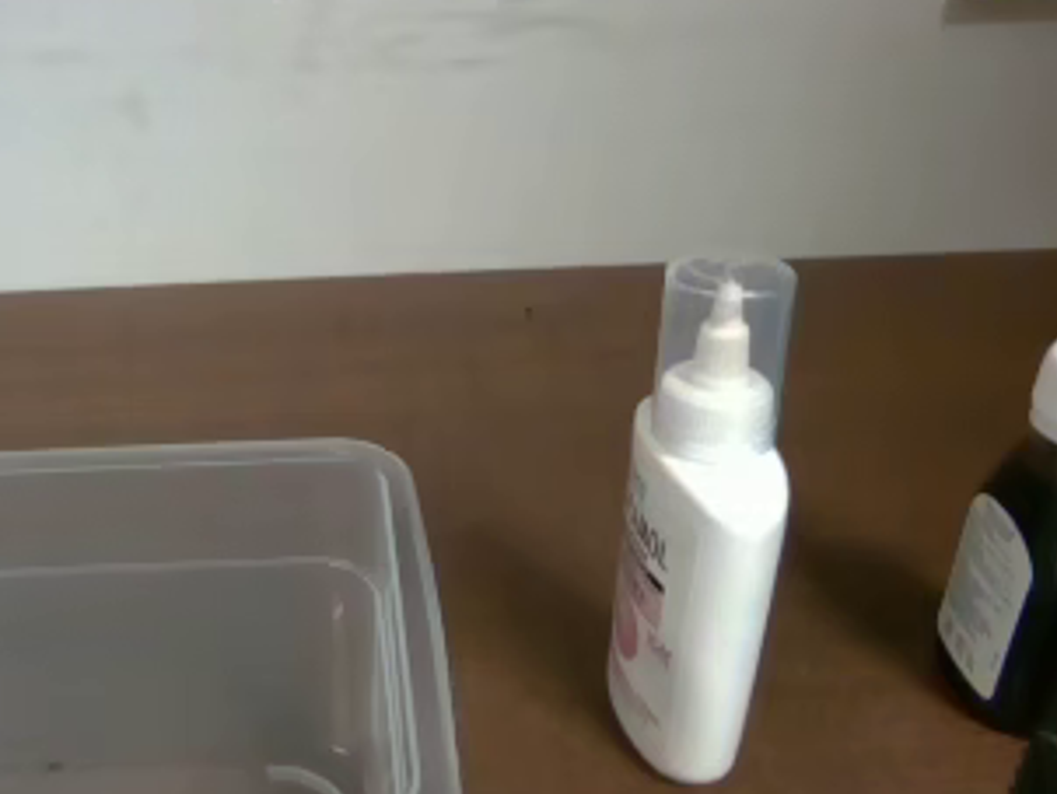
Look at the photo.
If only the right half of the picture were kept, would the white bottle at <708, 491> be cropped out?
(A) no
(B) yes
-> A
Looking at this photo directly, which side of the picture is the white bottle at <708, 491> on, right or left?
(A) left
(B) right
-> B
